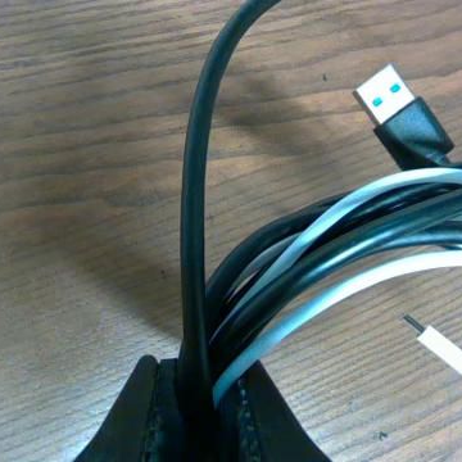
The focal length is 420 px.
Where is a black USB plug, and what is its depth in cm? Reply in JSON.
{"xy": [411, 134], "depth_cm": 11.5}
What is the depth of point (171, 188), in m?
0.218
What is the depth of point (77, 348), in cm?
19.5
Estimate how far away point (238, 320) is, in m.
0.082
